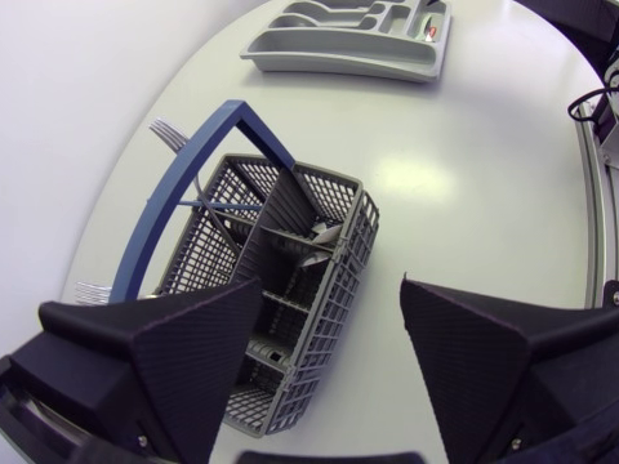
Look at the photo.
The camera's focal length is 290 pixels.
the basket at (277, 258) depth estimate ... 28.1cm.
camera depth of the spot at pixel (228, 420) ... 18.8cm.
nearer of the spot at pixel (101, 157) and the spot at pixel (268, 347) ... The spot at pixel (268, 347).
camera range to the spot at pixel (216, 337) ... 7.4cm.
